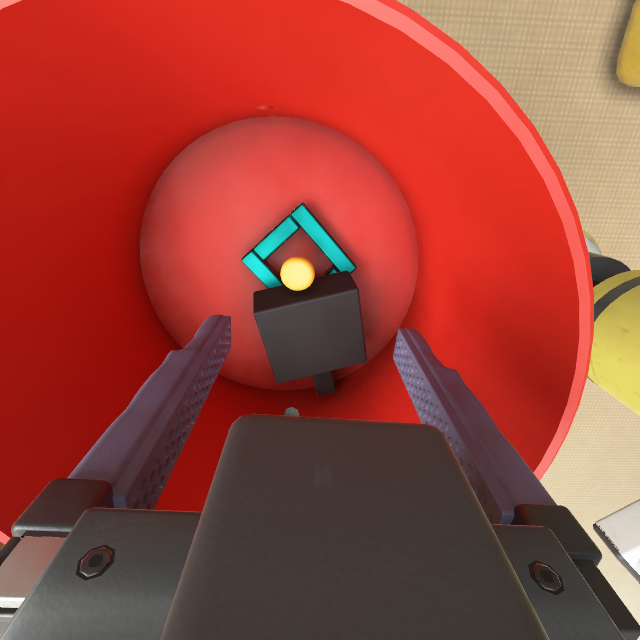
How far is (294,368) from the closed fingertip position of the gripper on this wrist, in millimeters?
85

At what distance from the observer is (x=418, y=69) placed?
0.083 m

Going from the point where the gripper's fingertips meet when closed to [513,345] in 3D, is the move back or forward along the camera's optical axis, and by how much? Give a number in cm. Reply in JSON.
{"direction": "back", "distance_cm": 3.2}

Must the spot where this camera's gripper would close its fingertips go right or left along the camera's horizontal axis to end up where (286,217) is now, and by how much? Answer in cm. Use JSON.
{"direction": "left", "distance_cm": 2.0}

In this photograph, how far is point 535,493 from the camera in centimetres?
8.0

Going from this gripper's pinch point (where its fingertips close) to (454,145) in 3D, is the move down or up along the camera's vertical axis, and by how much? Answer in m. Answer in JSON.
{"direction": "up", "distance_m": 0.065}

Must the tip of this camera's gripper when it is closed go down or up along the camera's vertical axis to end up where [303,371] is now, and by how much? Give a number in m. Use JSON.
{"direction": "down", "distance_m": 0.029}

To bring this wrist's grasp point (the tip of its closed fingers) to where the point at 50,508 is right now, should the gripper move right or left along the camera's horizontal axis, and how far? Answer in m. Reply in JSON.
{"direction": "left", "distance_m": 0.047}

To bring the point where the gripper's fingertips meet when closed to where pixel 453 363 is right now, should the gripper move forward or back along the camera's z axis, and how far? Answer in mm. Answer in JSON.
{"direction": "forward", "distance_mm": 19}

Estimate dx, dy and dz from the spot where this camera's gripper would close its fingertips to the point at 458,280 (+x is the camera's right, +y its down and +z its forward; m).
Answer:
(0.078, -0.030, 0.016)

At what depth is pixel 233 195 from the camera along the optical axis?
237 millimetres

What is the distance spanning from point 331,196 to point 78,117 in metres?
0.150

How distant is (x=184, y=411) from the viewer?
102 mm

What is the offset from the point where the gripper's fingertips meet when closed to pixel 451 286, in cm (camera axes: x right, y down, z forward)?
(7.8, -2.8, 2.7)

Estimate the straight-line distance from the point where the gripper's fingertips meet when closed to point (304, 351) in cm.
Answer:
7.4

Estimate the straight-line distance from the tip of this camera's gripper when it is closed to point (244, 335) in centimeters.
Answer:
12.5

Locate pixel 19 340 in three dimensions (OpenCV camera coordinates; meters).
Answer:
(-0.133, 0.009, 0.152)

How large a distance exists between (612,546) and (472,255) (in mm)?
233

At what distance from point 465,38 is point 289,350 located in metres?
0.966

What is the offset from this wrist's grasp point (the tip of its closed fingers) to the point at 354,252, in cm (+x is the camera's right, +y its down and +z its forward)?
(2.8, -5.9, 8.5)
